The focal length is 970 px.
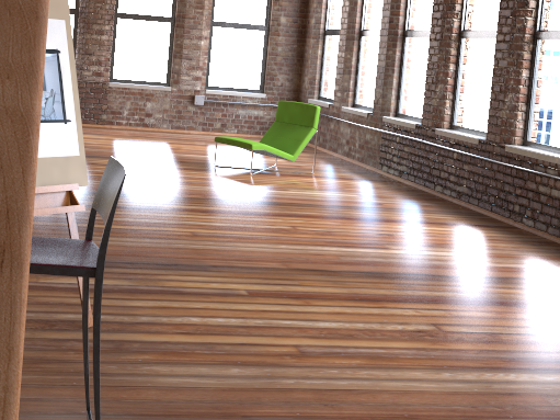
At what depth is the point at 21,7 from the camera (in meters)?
0.85

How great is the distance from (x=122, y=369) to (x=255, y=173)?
22.0ft

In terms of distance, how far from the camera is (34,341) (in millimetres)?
4277

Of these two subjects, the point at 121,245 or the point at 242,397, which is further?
the point at 121,245

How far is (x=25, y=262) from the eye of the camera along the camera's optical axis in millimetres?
890

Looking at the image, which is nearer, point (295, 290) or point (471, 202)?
point (295, 290)

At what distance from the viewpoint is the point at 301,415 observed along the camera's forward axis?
3.81m

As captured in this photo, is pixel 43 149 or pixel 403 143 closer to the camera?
pixel 43 149

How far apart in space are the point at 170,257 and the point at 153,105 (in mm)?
8622

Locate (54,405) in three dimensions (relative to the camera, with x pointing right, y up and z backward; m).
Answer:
(-0.83, -0.71, -3.60)

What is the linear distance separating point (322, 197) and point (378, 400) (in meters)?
5.43

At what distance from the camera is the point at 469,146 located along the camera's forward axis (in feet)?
32.0

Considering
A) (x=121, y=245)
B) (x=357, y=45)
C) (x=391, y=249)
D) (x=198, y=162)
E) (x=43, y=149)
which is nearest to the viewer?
(x=43, y=149)

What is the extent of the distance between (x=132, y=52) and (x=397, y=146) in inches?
196

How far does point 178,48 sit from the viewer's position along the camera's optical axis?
1452 centimetres

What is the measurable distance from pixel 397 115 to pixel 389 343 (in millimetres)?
7251

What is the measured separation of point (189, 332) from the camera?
4668mm

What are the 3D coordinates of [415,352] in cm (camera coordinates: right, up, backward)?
(63, -66, -477)

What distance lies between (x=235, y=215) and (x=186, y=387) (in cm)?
408

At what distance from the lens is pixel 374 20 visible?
12740mm

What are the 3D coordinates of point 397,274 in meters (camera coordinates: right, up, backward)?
(0.74, -0.40, -6.41)

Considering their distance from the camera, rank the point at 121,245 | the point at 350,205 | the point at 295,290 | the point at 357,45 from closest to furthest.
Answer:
the point at 295,290
the point at 121,245
the point at 350,205
the point at 357,45

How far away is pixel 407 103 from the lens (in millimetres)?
11609
